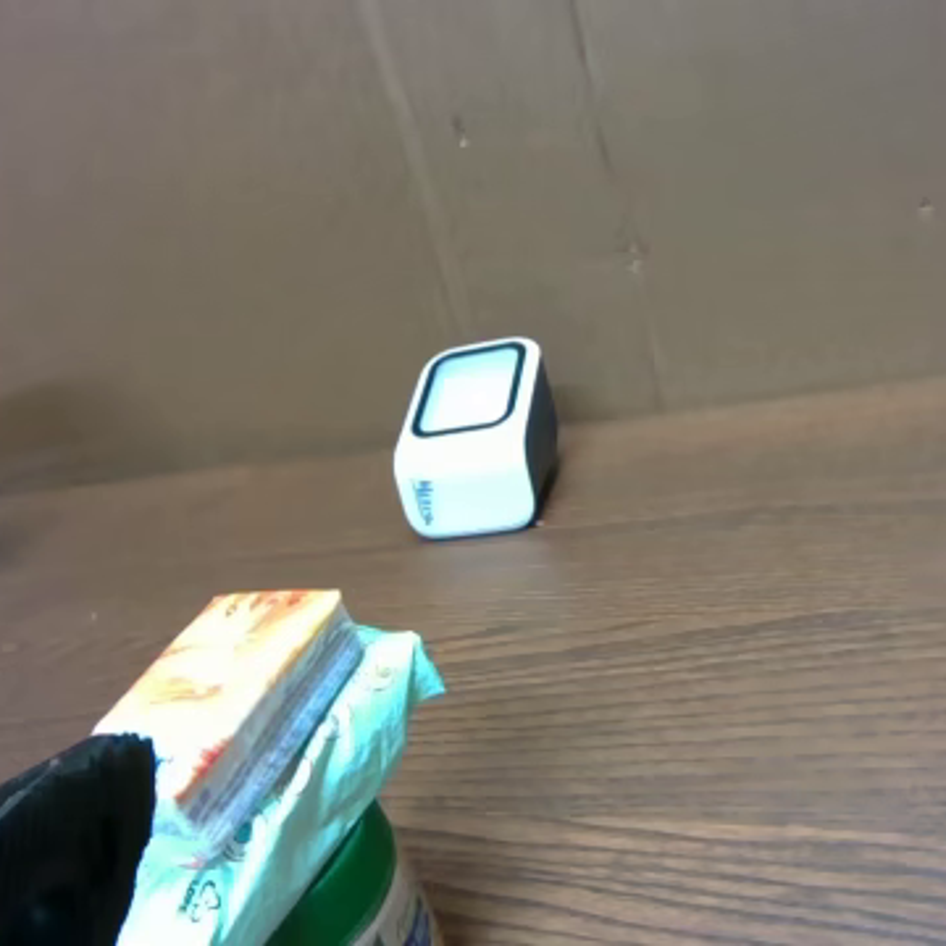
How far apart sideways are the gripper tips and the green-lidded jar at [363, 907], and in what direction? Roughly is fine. 55 millimetres to the left.
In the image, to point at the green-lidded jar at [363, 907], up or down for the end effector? Down.
